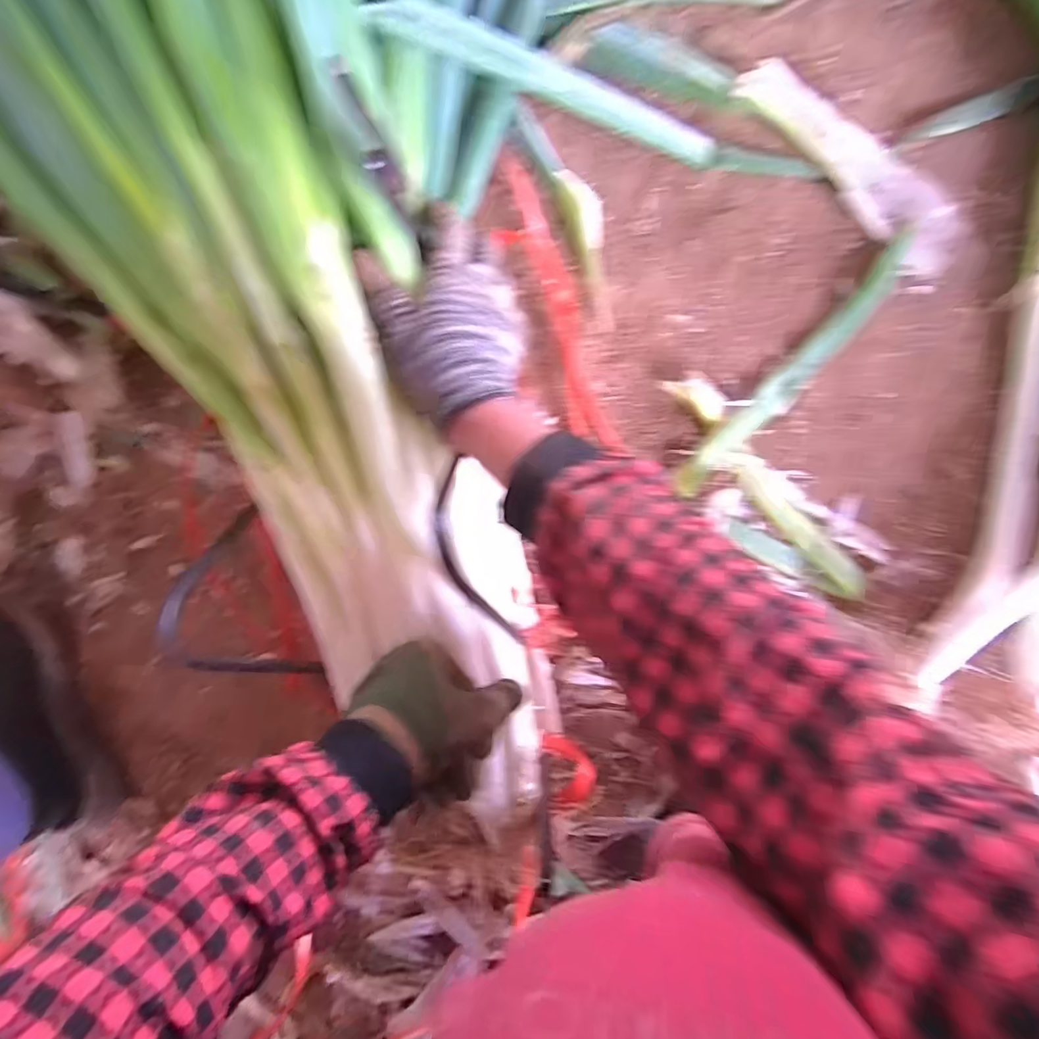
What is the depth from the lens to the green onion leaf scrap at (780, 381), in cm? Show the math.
Edges: (913, 239), (680, 487)
Real span across the line of sight: about 27.2 cm
Span in the image = sqrt((913 - 680)^2 + (487 - 239)^2) = 340 px
Focal length: about 520 px
Depth = focal length * real span / span in the image = 520 * 27.2 / 340 = 41.6 cm
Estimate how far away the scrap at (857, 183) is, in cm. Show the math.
Edges: (762, 61), (952, 261)
Real span across the line of sight: about 21.1 cm
Span in the image = sqrt((952 - 762)^2 + (261 - 61)^2) = 276 px
Depth = focal length * real span / span in the image = 520 * 21.1 / 276 = 39.8 cm
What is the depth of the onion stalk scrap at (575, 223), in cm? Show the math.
Edges: (516, 108), (612, 319)
Real span across the line of sight: about 19.0 cm
Span in the image = sqrt((612 - 516)^2 + (319 - 108)^2) = 232 px
Depth = focal length * real span / span in the image = 520 * 19.0 / 232 = 42.6 cm
